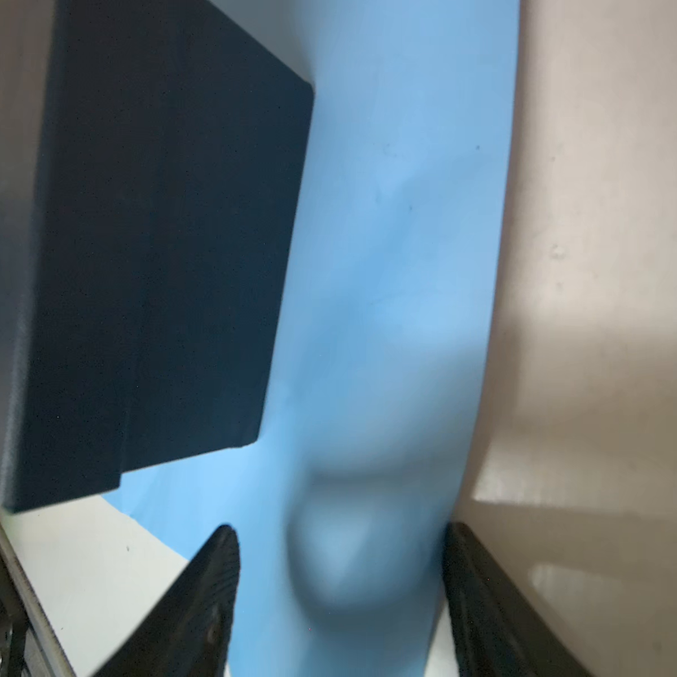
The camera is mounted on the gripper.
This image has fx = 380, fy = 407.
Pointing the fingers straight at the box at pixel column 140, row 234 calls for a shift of 0.048 metres to the left and 0.065 metres up.
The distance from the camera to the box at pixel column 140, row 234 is 0.092 metres.
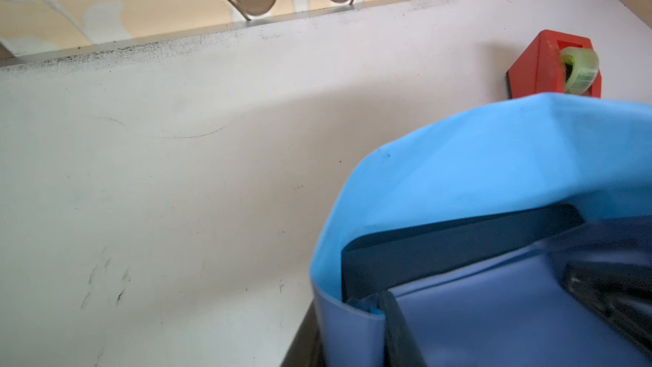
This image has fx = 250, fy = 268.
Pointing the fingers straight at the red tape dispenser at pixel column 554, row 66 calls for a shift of 0.215 metres to the right and 0.058 metres up.
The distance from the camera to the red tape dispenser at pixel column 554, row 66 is 0.262 metres.
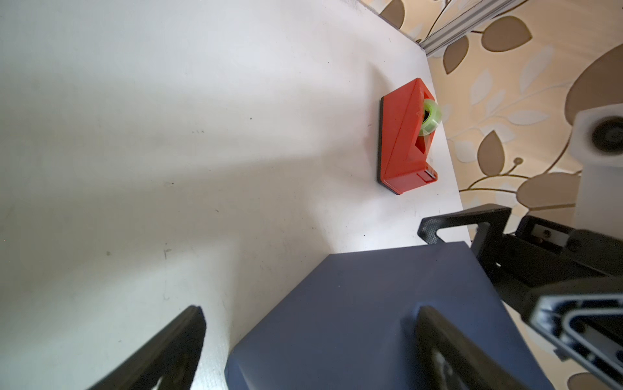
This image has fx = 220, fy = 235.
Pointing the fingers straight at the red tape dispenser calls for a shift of 0.137 metres to the right and 0.010 metres up.
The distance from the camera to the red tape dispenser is 0.318 metres.
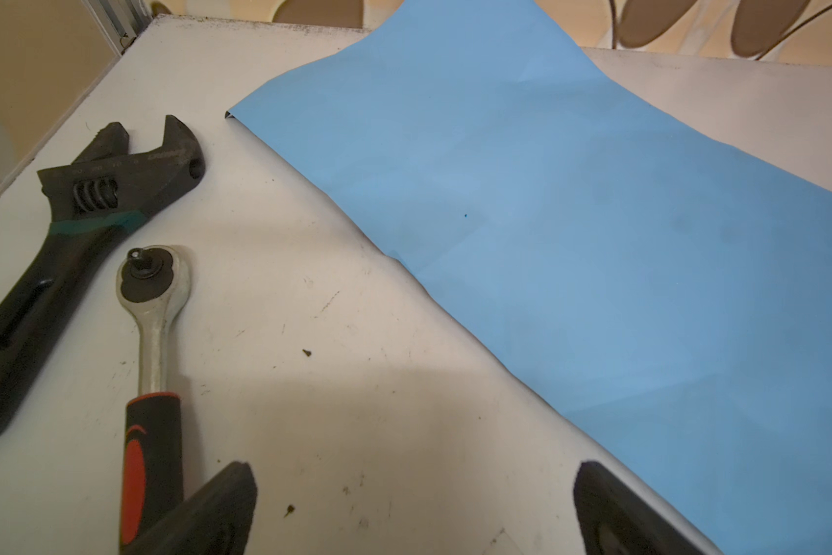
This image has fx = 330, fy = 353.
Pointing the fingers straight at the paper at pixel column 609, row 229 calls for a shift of 0.126 metres to the right and 0.028 metres up.
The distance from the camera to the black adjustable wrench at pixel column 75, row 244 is 0.168 metres.
